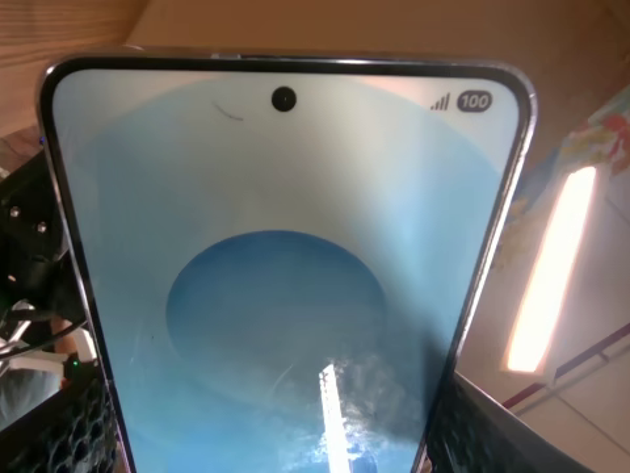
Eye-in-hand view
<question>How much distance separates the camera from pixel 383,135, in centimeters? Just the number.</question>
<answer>6.4</answer>
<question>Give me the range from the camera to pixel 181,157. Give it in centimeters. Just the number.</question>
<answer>6.3</answer>
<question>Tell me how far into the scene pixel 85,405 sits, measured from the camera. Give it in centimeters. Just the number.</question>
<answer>7.3</answer>
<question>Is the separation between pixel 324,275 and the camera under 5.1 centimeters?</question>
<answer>no</answer>
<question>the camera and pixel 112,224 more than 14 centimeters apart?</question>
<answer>no</answer>
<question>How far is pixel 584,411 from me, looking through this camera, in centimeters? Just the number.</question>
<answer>265.5</answer>
